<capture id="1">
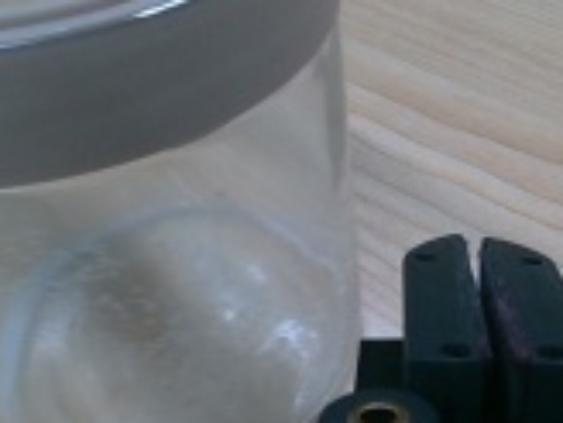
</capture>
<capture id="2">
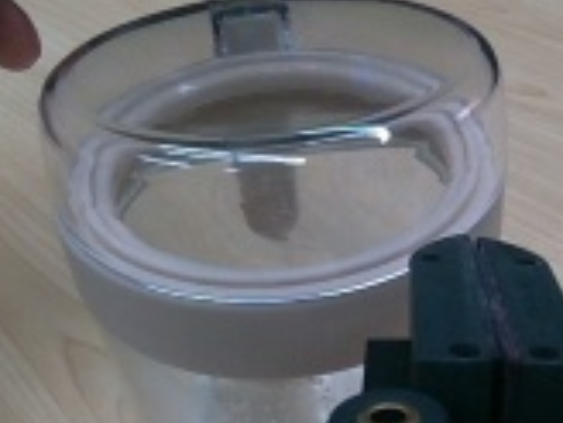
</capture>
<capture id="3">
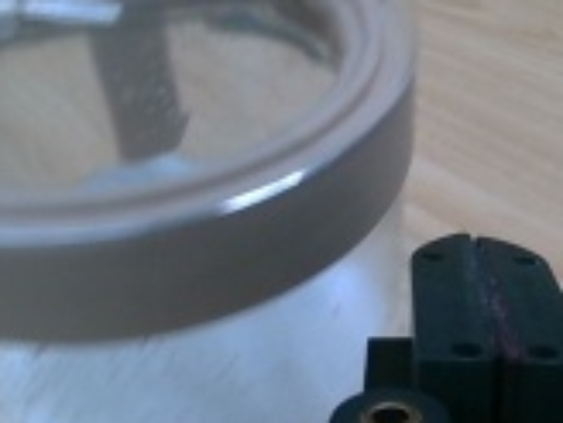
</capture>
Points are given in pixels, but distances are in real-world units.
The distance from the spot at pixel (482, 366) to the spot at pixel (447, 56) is 0.212 meters.
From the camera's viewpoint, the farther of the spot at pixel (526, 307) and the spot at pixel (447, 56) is the spot at pixel (447, 56).
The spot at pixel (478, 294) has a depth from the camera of 0.091 meters.
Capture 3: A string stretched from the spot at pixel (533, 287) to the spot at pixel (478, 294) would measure 0.007 meters.
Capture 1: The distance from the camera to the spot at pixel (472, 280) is 0.091 meters.
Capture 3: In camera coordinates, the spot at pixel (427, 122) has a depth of 0.242 meters.
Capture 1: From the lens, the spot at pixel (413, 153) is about 0.203 meters away.
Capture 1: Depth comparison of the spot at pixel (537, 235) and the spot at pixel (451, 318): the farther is the spot at pixel (537, 235).
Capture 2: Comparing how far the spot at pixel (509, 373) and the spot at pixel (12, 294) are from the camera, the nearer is the spot at pixel (509, 373).
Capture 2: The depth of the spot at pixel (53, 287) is 0.256 meters.
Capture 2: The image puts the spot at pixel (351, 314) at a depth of 0.093 meters.
